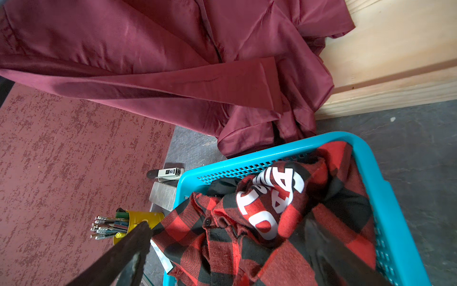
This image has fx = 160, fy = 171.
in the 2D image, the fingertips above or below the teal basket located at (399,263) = above
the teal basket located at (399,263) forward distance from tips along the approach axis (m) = 0.018
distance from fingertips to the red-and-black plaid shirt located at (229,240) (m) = 0.187
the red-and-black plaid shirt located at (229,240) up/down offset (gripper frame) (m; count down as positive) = 0.159
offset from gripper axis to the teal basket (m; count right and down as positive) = (0.149, 0.063)
